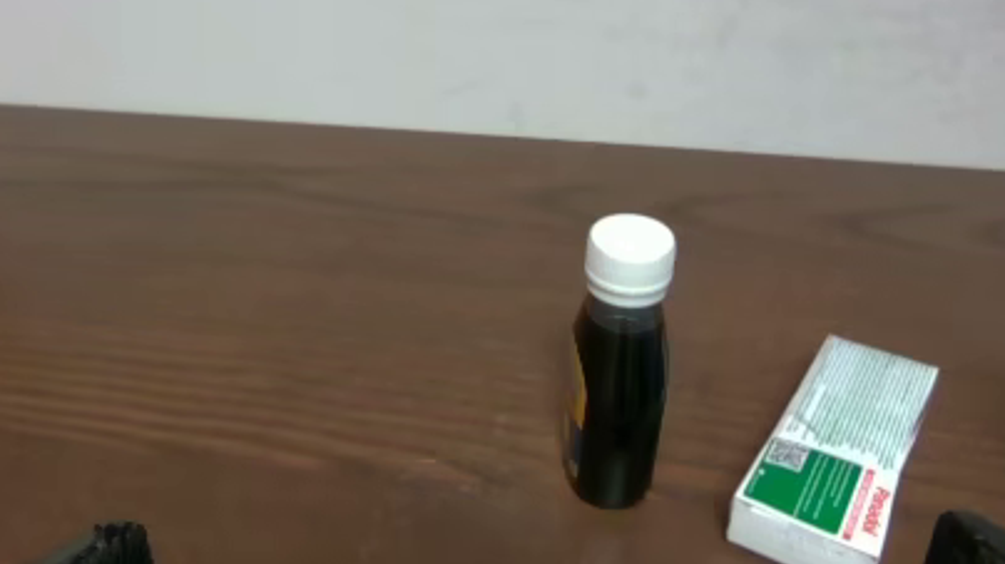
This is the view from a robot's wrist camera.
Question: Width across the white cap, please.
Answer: In reality, the white cap is 2.8 centimeters wide.

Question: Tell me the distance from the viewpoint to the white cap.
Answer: Along the camera's viewing axis, the white cap is 26.6 centimeters out.

